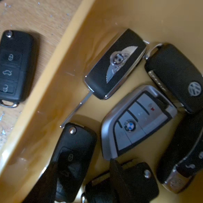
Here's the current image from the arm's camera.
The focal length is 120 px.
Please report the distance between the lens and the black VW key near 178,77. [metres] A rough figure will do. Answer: approx. 0.12 metres
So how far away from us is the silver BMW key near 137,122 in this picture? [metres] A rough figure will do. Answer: approx. 0.11 metres
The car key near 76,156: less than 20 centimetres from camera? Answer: yes
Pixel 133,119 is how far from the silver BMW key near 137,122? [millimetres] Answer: approx. 4 millimetres
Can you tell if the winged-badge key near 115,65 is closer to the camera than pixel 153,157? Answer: yes
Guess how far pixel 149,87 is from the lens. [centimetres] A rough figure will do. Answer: approx. 12 centimetres
